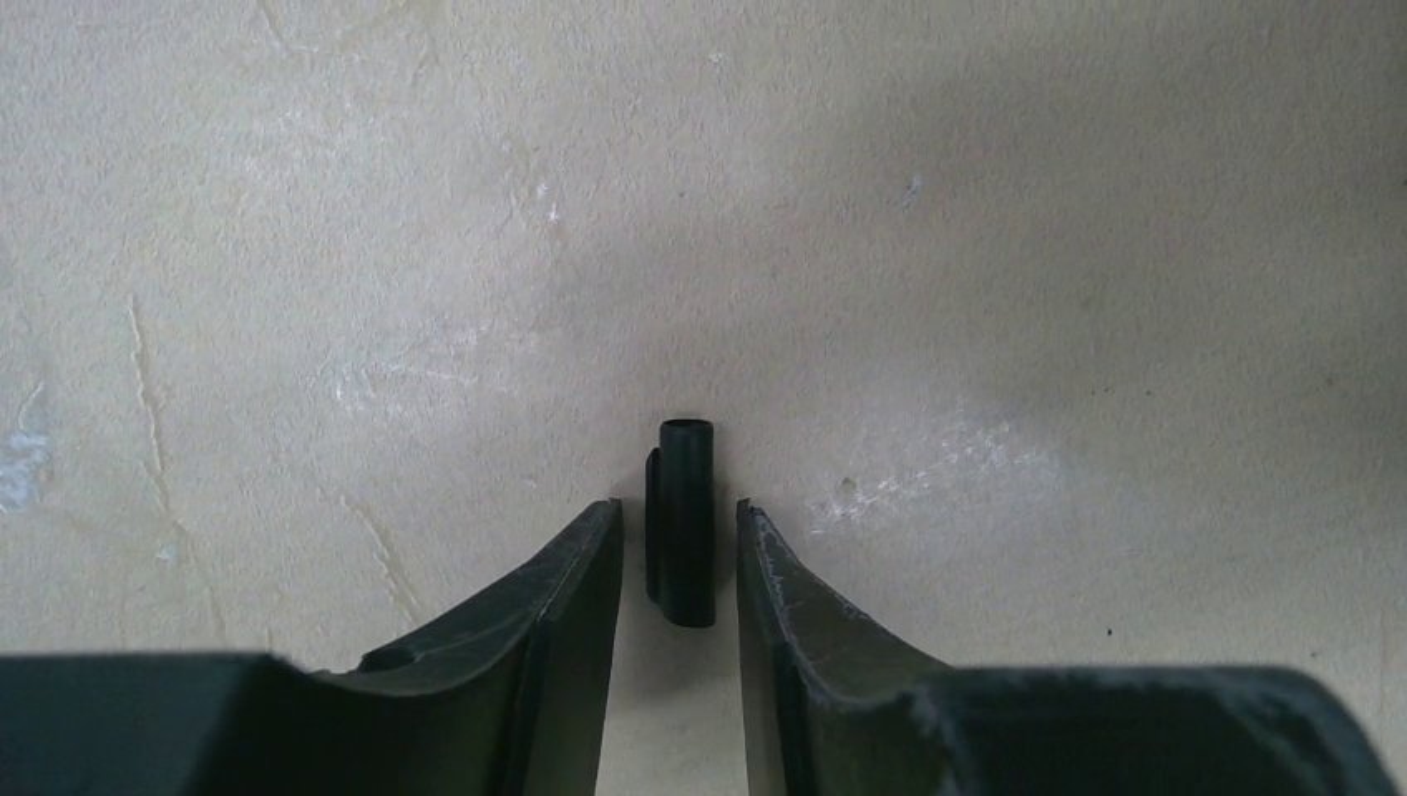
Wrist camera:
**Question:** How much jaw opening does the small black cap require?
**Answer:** Maybe 1.4 cm.

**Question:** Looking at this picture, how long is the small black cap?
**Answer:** Roughly 4.4 cm at its longest.

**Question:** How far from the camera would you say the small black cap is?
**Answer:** Somewhere near 14.7 cm.

